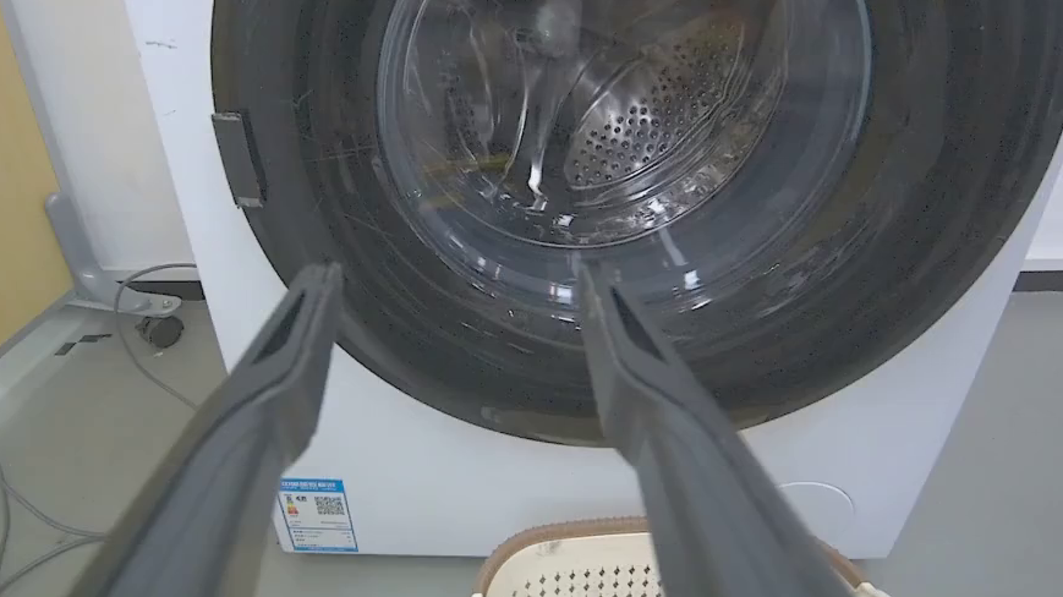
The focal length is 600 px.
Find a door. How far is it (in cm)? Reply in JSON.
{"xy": [941, 127], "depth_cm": 33.4}
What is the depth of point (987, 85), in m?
0.316
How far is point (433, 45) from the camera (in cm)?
39.5
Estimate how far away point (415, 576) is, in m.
0.612
